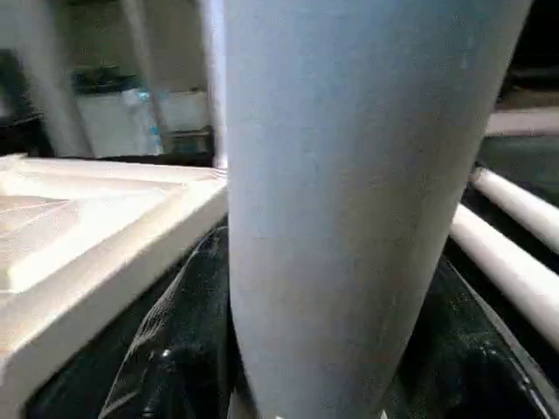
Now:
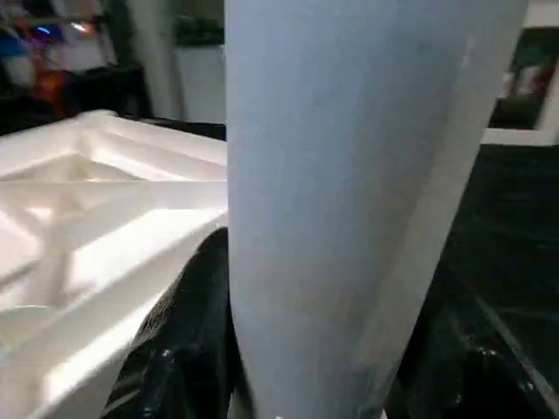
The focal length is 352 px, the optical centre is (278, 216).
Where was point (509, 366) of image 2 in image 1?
on the gripper
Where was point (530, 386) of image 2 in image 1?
on the gripper
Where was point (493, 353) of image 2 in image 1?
on the gripper
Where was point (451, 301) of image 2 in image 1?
on the gripper
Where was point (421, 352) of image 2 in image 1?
on the gripper
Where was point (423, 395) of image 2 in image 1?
on the gripper
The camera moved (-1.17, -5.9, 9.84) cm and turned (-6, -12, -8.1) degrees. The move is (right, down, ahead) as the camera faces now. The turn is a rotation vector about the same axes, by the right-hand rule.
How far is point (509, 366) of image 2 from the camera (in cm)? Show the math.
In image 1: it moves with the camera, so can't triangulate
Estimated depth ≈ 5.4 cm
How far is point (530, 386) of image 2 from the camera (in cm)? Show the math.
In image 1: it moves with the camera, so can't triangulate
Estimated depth ≈ 5.2 cm
